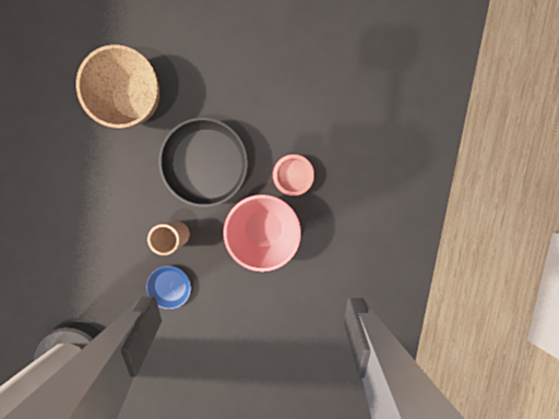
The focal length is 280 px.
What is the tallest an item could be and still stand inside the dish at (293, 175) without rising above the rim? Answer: 0.5 inches
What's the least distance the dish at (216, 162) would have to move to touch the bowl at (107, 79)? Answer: 1.1 inches
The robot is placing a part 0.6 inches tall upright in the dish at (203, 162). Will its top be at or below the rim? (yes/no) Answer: yes
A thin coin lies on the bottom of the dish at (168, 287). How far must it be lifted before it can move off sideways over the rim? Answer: 0.3 inches
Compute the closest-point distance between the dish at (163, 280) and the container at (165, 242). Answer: 1.0 inches
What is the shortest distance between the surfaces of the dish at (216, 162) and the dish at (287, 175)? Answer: 1.3 inches
